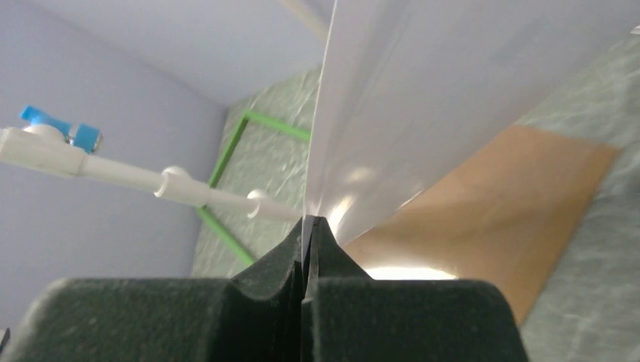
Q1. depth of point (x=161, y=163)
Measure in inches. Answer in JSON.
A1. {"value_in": 36.3}

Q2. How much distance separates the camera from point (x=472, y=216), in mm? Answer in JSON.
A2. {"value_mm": 473}

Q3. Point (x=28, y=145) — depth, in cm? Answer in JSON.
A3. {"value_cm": 30.9}

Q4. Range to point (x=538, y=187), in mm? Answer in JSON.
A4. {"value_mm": 430}

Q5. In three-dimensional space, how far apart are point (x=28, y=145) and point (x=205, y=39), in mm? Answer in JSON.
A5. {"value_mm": 583}

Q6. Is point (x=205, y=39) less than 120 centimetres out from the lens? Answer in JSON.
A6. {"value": true}

